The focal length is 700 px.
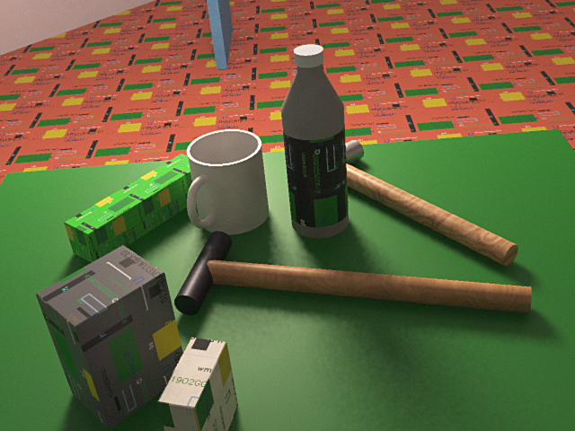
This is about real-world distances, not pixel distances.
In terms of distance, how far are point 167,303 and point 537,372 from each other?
32.5 cm

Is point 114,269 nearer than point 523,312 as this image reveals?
Yes

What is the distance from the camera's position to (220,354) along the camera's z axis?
55.4 cm

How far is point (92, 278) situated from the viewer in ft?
1.90

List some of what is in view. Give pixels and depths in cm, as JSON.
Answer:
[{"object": "mug", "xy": [227, 185], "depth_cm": 78.4}, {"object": "box", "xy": [131, 211], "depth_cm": 80.7}, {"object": "hammer", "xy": [427, 212], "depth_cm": 78.6}]

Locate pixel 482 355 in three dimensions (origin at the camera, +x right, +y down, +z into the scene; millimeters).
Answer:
(175, 126, 633)

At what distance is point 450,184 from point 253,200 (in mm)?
250

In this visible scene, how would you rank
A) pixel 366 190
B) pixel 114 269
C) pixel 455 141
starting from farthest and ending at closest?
1. pixel 455 141
2. pixel 366 190
3. pixel 114 269

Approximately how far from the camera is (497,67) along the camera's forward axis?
2.77m

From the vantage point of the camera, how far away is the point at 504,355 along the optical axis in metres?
0.63

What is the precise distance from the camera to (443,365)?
0.63m

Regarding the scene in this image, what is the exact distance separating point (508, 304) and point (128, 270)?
350 mm

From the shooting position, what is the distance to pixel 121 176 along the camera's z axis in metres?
0.96

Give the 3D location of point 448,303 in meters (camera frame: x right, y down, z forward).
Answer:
(0.156, 0.085, 0.679)

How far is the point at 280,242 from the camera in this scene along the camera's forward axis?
800 mm

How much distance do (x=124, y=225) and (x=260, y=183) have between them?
6.44 inches

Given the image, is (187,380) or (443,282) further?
(443,282)

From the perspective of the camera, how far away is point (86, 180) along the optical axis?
957 mm
